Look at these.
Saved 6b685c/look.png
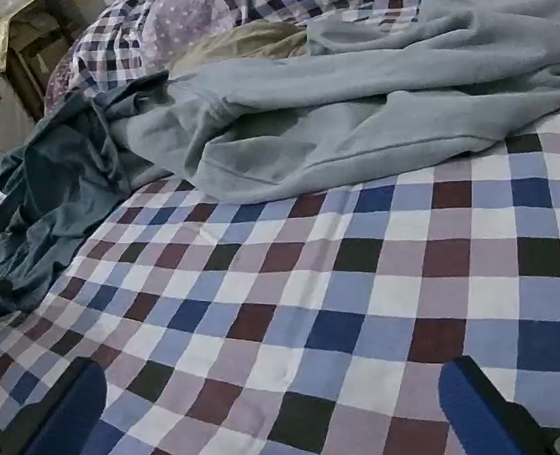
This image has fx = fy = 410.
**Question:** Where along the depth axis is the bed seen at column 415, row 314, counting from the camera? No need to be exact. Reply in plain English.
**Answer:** The camera is 7 inches from the bed seen at column 415, row 314.

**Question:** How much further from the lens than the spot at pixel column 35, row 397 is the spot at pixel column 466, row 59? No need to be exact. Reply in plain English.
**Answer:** I'd say 2 inches.

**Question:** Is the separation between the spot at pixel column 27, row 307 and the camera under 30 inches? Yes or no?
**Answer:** yes

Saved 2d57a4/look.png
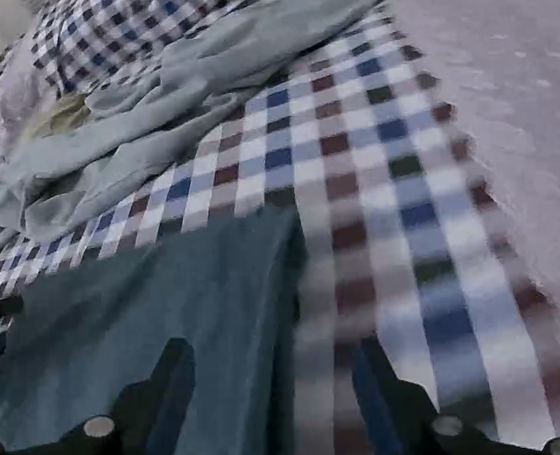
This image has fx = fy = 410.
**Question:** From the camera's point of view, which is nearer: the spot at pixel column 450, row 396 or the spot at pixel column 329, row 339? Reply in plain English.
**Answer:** It looks like the spot at pixel column 450, row 396 is nearer.

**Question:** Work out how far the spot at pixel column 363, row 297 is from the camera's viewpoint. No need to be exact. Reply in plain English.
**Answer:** The camera is 9 inches from the spot at pixel column 363, row 297.

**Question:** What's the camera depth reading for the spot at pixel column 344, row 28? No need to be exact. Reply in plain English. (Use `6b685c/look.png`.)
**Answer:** Looks like 16 inches.

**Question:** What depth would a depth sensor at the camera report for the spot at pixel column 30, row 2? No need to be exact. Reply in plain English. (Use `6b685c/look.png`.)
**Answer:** That's 44 inches.

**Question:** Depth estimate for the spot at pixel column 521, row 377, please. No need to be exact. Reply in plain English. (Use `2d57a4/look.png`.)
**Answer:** Its depth is about 6 inches.

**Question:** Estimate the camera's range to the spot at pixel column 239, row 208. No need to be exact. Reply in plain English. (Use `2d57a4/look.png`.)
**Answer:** Roughly 13 inches from the viewpoint.

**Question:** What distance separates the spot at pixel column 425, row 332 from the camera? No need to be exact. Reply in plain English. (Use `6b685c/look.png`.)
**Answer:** Maybe 7 inches.

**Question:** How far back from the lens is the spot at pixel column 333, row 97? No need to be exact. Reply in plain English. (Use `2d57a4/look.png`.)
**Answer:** It's 15 inches away.

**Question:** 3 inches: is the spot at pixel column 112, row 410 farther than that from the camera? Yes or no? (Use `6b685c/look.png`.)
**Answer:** yes

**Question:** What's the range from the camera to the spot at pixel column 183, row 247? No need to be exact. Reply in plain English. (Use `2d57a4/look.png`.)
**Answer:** About 11 inches from the camera.

